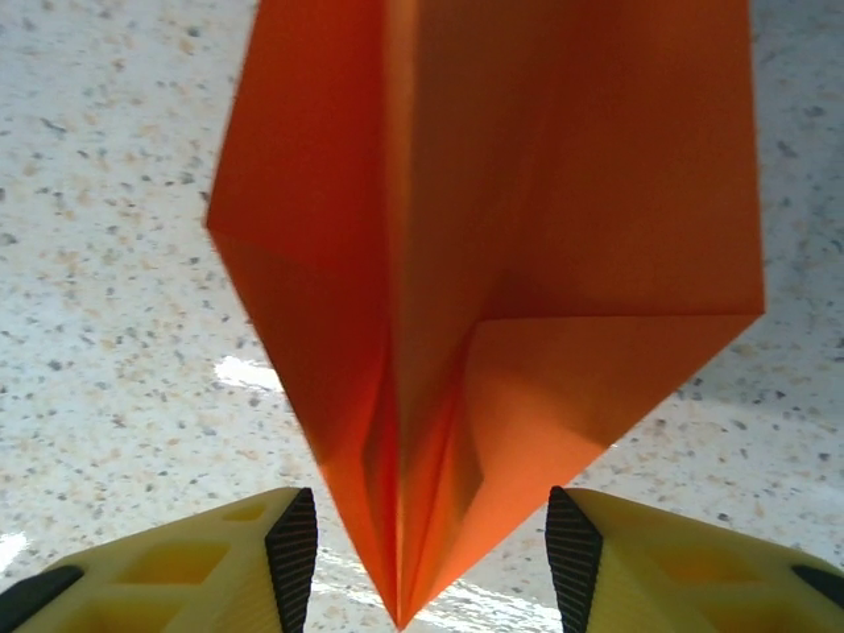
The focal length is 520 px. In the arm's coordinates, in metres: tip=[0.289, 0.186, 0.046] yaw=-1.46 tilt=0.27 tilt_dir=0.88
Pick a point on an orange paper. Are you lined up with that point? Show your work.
Orange paper: pixel (484, 214)
Going straight down, the gripper lands at: (445, 468)
Error right in the image ≈ 0.007 m
Error up in the image ≈ 0.052 m
Image right, in the arm's axes = (cos(yaw), sin(yaw)) = (cos(-1.46), sin(-1.46)) = (0.111, -0.994)
Image up, in the arm's axes = (-sin(yaw), cos(yaw)) = (0.994, 0.111)
Move = error right × image right + error up × image up = 0.007 × (0.111, -0.994) + 0.052 × (0.994, 0.111) = (0.052, -0.001) m
Target = tip + move = (0.289, 0.186) + (0.052, -0.001) = (0.341, 0.185) m
Length of the move = √(0.052² + (-0.001)²) = 0.052 m
Lined up (within 0.02 m)? 0.052 ≥ 0.02, so no
